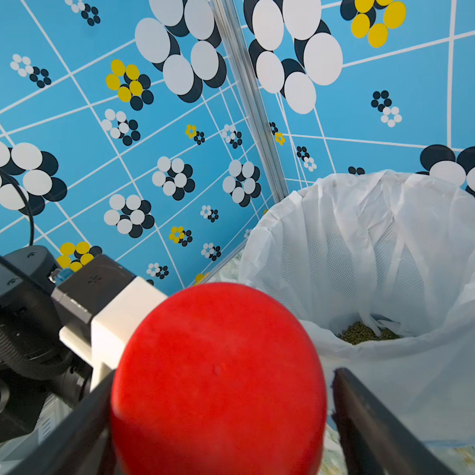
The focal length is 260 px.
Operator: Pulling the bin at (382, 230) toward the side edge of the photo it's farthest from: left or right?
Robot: left
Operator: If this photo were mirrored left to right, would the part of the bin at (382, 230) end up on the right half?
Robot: no
